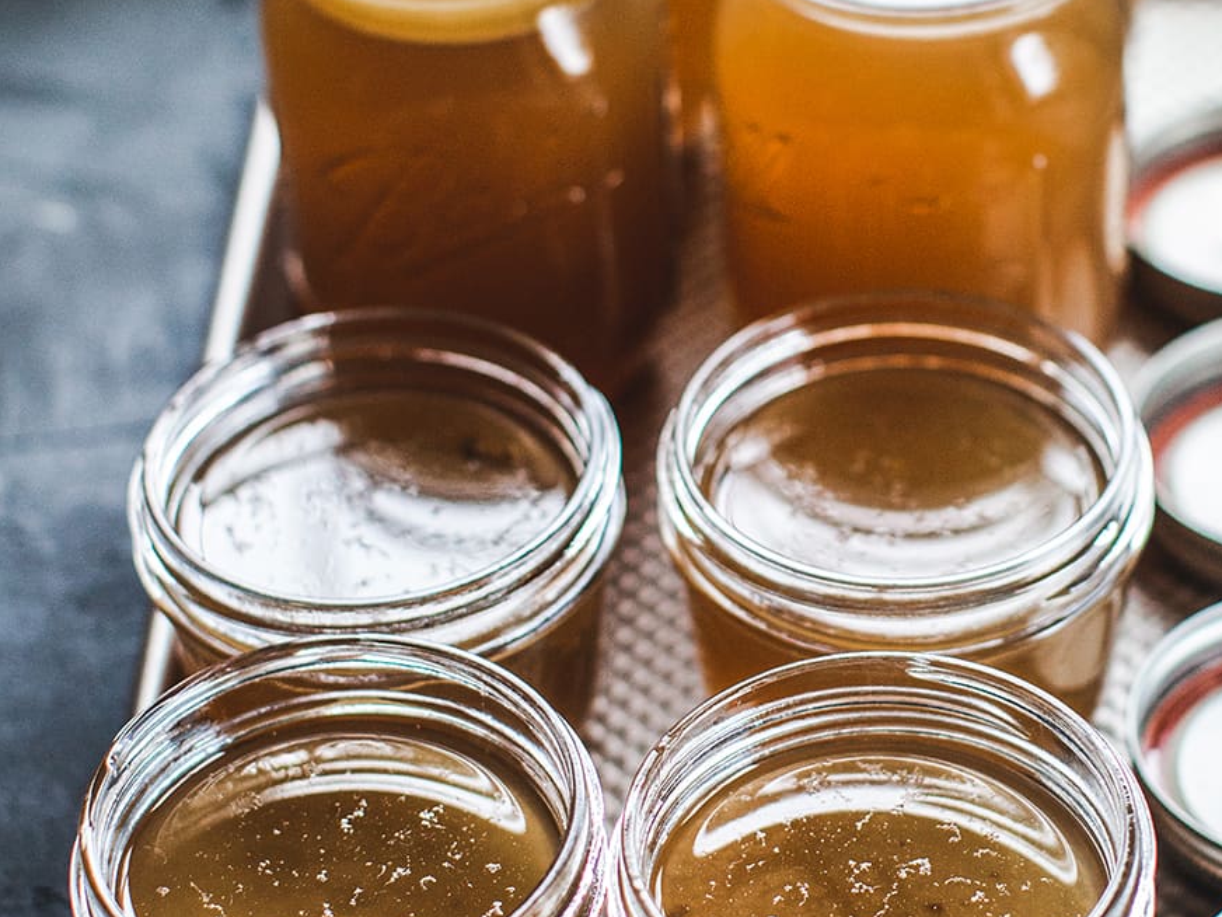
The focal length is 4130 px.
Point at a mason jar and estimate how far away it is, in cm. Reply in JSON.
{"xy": [472, 41], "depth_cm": 75.9}
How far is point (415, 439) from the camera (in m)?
0.76
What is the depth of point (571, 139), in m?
0.77
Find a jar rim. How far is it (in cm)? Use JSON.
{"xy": [855, 719], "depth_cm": 69.3}
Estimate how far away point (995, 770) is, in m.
0.69
